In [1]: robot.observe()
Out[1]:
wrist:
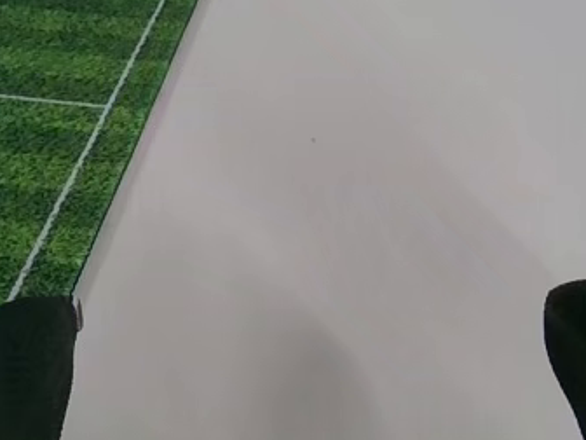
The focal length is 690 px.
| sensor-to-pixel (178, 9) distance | 25.0cm |
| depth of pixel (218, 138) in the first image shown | 20.1cm |
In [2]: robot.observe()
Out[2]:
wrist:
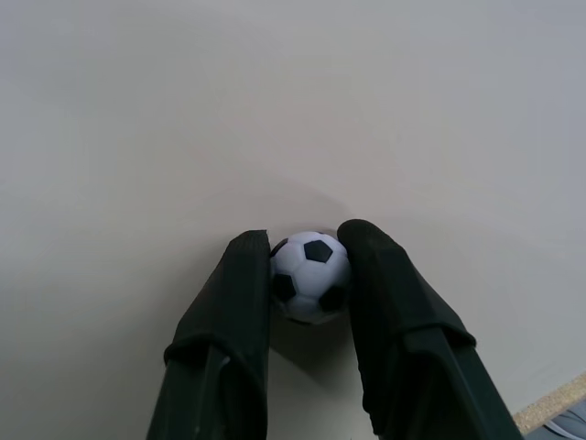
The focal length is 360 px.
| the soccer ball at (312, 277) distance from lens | 7.8cm |
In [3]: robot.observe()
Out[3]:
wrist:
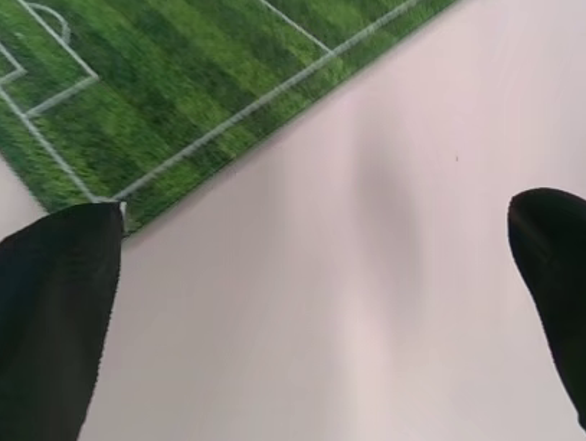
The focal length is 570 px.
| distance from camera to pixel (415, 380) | 16.1cm |
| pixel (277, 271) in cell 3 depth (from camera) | 17.6cm |
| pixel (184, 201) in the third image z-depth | 18.7cm |
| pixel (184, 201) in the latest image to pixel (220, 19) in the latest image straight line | 8.7cm |
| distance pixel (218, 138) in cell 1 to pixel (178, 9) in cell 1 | 7.3cm |
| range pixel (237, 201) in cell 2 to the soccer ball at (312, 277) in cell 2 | 3.9cm |
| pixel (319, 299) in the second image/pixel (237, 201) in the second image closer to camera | pixel (319, 299) in the second image |
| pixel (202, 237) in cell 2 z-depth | 10.0cm |
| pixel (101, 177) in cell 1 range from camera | 18.9cm |
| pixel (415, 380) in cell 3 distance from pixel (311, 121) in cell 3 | 9.5cm |
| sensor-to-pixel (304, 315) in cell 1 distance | 15.8cm |
